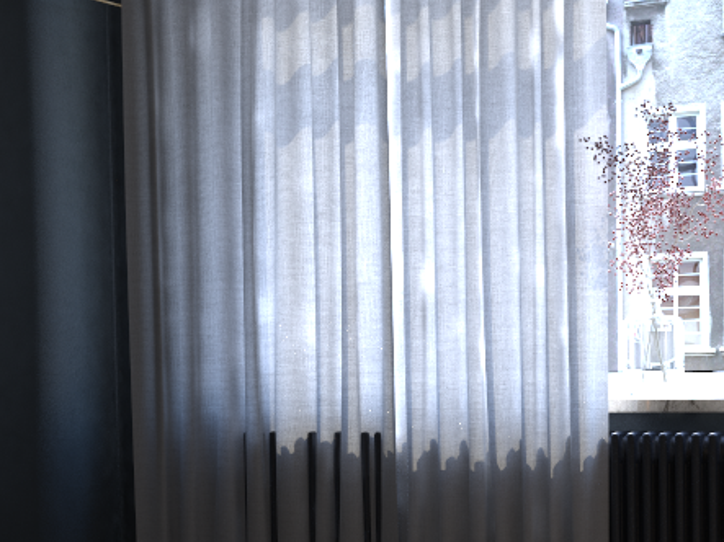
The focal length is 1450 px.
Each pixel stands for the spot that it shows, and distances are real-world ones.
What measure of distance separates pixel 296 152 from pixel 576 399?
1.19 meters

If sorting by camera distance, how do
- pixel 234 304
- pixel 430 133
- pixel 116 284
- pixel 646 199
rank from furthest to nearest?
pixel 116 284
pixel 234 304
pixel 430 133
pixel 646 199

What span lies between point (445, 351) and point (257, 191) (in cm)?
84

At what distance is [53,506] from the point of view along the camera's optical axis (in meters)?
4.64

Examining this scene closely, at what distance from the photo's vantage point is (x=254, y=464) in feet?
14.8

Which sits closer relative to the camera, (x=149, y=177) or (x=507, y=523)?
(x=507, y=523)

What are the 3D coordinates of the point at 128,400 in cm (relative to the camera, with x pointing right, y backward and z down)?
(-79, -496, 44)

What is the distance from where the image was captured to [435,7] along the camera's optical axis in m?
4.26

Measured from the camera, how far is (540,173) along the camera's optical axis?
4117 millimetres

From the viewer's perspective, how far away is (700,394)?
4.24 m

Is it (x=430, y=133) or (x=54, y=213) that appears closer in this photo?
(x=430, y=133)

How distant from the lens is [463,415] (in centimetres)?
420

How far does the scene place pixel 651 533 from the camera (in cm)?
394

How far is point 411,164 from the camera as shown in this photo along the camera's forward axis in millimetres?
4264

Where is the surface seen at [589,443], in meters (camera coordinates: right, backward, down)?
(0.63, -3.98, 0.48)

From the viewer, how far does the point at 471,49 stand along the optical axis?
4200mm

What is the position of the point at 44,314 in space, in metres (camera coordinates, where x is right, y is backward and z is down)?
(-1.01, -4.67, 0.14)

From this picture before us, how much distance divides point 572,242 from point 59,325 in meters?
1.73

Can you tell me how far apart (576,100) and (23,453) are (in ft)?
6.58

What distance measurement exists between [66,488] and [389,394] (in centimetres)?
118

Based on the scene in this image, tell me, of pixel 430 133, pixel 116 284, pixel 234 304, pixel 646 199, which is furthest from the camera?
pixel 116 284

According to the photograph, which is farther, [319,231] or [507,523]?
[319,231]

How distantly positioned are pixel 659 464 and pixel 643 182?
778 mm
